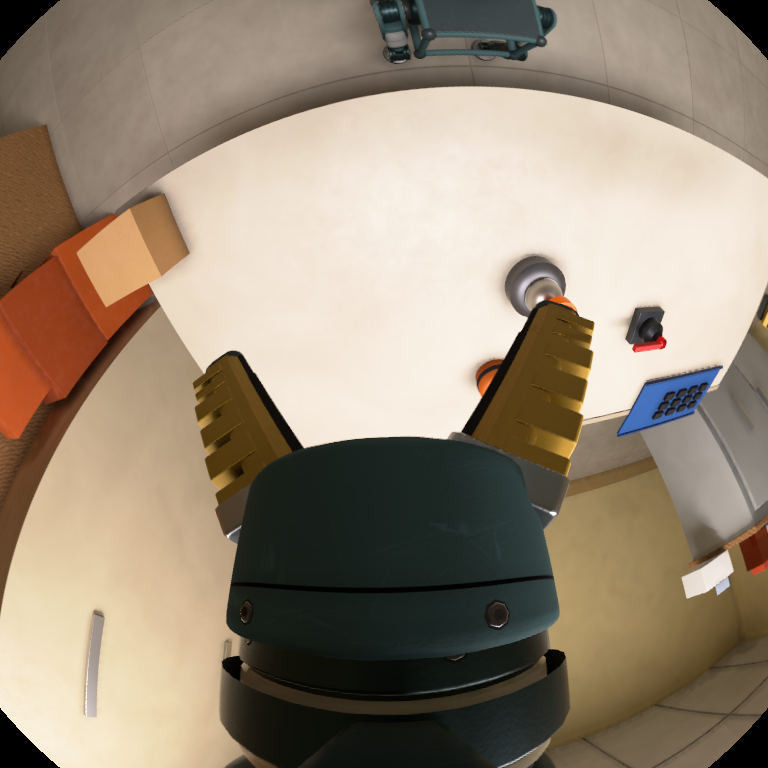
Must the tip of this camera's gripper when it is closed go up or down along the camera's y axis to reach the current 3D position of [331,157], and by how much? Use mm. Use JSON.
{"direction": "up", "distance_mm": 321}

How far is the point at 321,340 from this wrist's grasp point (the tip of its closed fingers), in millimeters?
500

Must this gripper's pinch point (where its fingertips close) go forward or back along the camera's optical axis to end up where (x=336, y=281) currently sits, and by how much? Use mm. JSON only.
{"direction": "forward", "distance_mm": 388}

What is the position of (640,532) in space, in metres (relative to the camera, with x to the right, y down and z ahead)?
(2.740, 1.586, 2.132)

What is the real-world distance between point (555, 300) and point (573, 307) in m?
0.033

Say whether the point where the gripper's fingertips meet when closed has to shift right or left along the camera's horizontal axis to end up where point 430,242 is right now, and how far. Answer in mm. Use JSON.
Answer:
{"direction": "right", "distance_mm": 75}

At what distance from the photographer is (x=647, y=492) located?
239.5 centimetres

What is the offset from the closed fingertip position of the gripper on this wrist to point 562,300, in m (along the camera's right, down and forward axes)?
(0.273, -0.116, 0.280)

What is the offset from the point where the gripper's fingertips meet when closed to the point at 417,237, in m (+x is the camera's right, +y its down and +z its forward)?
(0.053, -0.226, 0.333)

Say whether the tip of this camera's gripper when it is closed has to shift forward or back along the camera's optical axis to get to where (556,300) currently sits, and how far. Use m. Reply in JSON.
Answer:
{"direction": "forward", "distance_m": 0.285}

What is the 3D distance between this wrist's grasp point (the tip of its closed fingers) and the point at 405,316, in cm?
45.8

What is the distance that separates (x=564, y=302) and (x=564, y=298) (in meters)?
0.015

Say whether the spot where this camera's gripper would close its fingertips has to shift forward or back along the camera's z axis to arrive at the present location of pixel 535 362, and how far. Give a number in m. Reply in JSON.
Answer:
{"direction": "back", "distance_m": 0.042}

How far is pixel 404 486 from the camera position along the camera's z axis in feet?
0.134

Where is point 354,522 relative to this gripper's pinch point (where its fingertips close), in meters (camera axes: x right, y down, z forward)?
(-0.005, 0.030, -0.080)

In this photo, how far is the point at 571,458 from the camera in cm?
245.5

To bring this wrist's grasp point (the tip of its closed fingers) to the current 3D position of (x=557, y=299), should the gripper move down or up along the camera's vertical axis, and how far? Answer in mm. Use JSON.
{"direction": "up", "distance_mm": 119}

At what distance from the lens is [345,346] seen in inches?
23.91

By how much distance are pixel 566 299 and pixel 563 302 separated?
15 mm

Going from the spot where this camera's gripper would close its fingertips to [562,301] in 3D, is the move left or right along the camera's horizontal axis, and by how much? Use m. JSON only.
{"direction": "right", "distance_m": 0.272}
